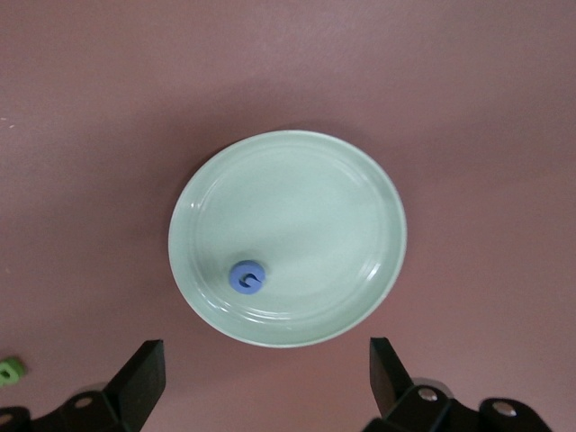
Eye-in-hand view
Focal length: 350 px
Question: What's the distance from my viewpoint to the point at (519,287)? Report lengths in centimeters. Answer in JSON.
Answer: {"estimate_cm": 35.6}

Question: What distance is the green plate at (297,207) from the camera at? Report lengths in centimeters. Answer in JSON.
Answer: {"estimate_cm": 30.0}

